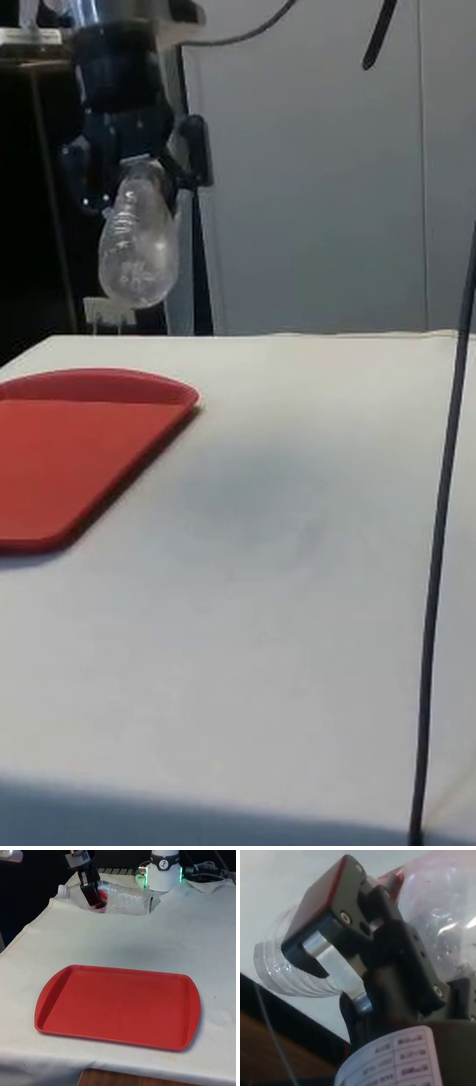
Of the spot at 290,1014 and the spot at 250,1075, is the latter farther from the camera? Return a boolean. true
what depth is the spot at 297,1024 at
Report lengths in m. 1.095
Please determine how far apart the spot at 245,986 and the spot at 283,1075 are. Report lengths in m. 0.566
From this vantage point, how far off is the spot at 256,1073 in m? 1.421
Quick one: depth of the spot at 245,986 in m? 0.930
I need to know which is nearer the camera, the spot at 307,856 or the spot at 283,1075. spot at 307,856
